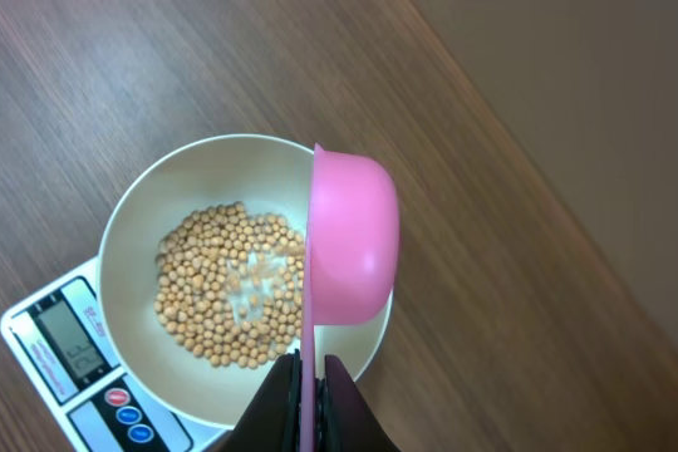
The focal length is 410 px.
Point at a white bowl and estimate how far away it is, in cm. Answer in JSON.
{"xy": [251, 168], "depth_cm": 27.4}
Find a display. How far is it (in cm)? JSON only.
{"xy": [72, 340], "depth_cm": 27.1}
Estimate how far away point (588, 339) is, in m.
0.404
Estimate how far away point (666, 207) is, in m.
0.362
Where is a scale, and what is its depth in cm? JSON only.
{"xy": [111, 418], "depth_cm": 26.7}
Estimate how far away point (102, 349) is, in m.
0.273
